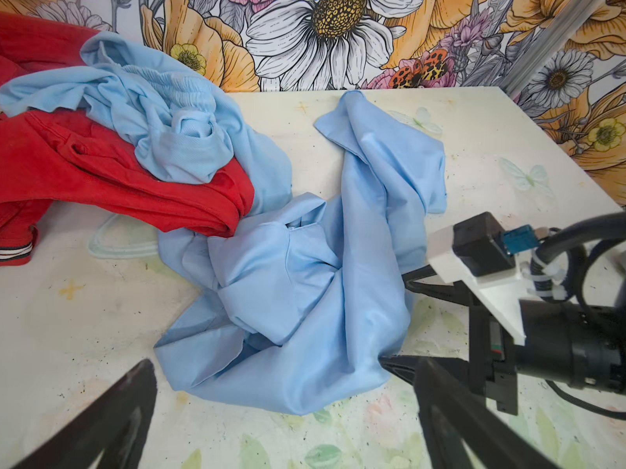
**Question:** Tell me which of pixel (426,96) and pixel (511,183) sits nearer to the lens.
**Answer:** pixel (511,183)

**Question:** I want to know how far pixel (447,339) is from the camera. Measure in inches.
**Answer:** 14.0 inches

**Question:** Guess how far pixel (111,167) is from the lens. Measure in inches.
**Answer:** 8.8 inches

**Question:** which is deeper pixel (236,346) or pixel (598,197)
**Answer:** pixel (598,197)

